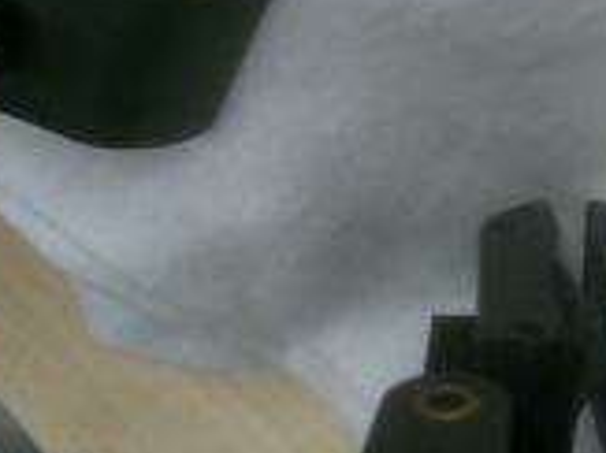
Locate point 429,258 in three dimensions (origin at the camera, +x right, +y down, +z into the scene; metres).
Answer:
(0.018, 0.004, 0.113)

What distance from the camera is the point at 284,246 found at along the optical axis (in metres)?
0.115

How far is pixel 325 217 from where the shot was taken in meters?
0.112

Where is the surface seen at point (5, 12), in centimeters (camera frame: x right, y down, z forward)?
(-2.4, -1.8, 7.5)

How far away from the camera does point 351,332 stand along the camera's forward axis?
123 millimetres

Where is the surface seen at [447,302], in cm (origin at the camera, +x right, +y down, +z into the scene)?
(2.1, 1.1, 11.7)

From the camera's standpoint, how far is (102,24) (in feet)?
0.242

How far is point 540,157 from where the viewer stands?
0.353ft

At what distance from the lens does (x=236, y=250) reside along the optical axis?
0.373 ft

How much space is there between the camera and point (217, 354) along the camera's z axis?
5.55 inches

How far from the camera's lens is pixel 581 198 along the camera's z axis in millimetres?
107

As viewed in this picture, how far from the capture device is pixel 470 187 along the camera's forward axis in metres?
0.111
